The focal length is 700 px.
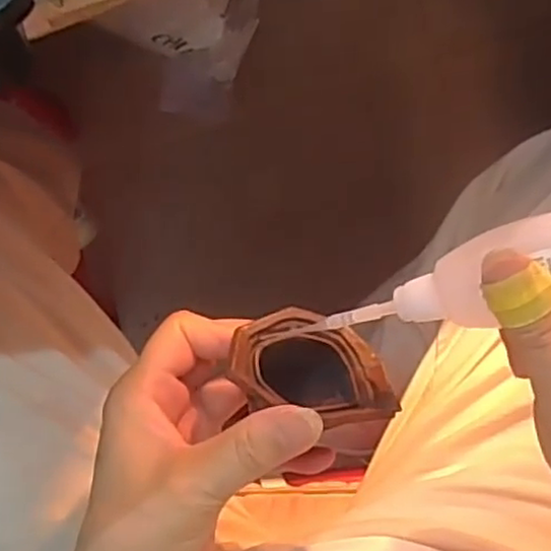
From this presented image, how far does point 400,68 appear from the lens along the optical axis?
926 mm

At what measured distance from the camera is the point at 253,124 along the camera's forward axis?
2.978 feet

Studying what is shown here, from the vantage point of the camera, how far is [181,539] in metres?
0.248

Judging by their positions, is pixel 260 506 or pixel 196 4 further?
pixel 196 4

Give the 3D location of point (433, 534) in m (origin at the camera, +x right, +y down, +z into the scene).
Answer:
(0.081, 0.132, 0.357)

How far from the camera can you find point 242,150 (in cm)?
91.1

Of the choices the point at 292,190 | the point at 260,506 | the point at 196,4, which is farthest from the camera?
the point at 292,190

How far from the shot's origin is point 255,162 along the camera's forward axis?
90.9cm

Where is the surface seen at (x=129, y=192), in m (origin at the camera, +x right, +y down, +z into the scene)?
(-0.186, -0.105, 0.878)

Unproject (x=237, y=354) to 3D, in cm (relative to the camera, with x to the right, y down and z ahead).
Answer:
(-1.5, 3.1, 27.6)

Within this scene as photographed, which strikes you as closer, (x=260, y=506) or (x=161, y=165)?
(x=260, y=506)

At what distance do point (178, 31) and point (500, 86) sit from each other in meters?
0.440

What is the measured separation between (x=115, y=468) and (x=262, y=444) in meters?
0.063

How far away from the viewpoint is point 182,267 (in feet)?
2.928

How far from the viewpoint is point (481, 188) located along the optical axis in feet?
1.615

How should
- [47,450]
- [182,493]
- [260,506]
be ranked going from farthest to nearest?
[260,506] > [47,450] > [182,493]

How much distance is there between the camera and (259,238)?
911 mm

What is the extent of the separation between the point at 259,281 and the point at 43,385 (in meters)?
0.575

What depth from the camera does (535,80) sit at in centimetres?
96.2

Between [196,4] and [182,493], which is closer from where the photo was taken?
[182,493]

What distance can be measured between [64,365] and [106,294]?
0.523 m

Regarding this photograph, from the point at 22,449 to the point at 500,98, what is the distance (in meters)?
0.836

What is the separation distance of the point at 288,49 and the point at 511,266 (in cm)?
73.4
